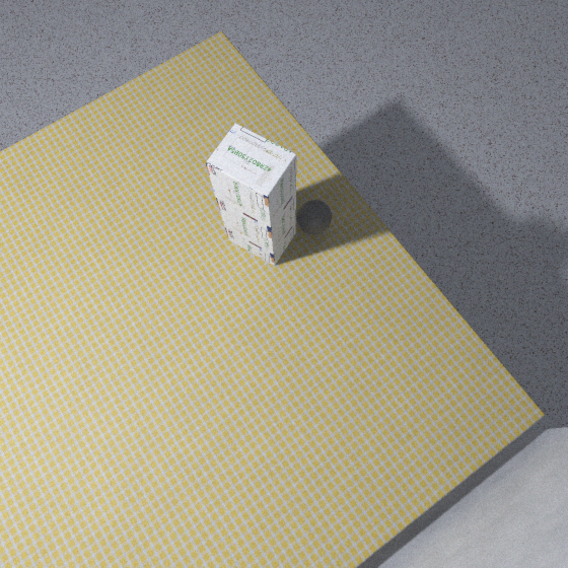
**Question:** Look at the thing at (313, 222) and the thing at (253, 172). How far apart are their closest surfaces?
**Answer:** 5 mm

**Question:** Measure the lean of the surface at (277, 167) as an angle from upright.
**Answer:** 90 degrees

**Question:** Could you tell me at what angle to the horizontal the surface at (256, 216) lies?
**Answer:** 90 degrees

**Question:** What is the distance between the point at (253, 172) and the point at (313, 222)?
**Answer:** 204 mm

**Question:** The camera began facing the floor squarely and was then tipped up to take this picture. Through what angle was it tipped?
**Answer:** 19 degrees

